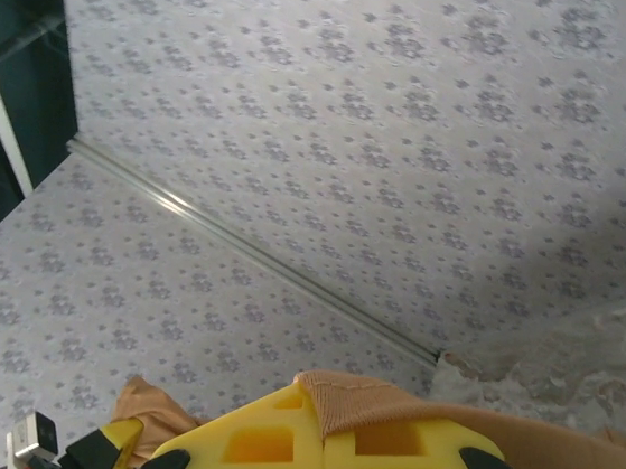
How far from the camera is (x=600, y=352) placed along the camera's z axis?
24.55 inches

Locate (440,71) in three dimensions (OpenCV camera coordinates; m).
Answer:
(0.147, -0.188, 0.499)

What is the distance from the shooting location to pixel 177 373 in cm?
83.2

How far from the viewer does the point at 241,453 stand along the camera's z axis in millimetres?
73

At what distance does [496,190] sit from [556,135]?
0.116 m

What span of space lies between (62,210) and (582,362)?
96.1 centimetres

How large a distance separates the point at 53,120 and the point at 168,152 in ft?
8.504

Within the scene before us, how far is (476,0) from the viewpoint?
0.426m

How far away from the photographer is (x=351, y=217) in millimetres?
778

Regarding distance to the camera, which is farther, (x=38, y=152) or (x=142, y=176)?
(x=38, y=152)

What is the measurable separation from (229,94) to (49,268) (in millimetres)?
486

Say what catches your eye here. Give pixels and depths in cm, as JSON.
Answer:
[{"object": "cloth", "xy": [377, 397], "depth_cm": 8.0}]

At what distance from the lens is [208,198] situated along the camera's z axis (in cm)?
91.6

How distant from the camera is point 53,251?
0.834 m

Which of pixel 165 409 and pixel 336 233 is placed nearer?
pixel 165 409

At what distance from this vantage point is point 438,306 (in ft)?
2.920

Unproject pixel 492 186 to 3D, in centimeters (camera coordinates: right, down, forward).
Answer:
(24.7, -6.6, 59.7)

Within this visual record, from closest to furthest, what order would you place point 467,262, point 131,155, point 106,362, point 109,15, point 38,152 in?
1. point 109,15
2. point 467,262
3. point 106,362
4. point 131,155
5. point 38,152
